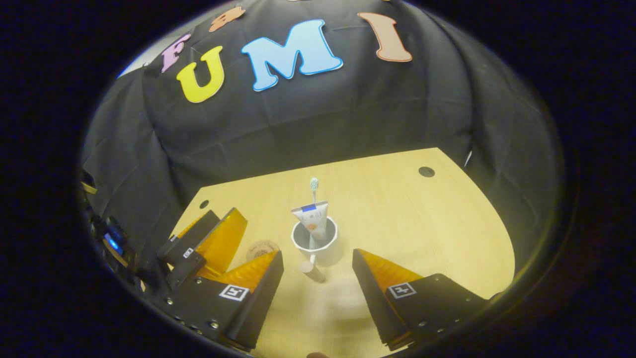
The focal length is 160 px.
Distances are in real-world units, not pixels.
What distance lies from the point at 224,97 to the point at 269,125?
0.250 meters

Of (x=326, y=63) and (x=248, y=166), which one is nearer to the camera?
(x=326, y=63)

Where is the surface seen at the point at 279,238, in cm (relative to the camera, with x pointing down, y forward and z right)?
(15.1, 36.2, -9.4)

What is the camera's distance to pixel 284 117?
0.544 m

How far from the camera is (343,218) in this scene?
14.80 inches

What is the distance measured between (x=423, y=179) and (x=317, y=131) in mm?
415

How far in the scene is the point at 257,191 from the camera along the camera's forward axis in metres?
0.557

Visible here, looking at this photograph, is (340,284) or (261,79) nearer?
(340,284)

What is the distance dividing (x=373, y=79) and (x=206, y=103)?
2.239 ft

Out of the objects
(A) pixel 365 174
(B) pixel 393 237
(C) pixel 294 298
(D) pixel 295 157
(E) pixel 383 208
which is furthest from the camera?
(D) pixel 295 157

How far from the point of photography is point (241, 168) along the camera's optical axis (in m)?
0.707

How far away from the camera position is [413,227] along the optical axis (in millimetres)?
296

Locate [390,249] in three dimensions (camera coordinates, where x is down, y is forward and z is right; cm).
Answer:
(14.9, 27.4, 14.4)

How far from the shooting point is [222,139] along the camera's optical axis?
0.604m

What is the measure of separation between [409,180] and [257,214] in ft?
1.534

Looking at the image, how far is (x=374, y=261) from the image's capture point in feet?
0.372

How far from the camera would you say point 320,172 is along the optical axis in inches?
22.37

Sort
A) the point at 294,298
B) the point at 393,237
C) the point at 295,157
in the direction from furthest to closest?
the point at 295,157
the point at 393,237
the point at 294,298

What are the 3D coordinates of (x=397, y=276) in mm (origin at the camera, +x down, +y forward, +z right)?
(73, 83, 55)

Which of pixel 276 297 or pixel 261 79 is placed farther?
pixel 261 79

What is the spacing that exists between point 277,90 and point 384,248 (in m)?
0.627

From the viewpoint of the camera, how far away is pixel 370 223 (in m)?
0.341

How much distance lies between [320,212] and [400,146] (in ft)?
1.831
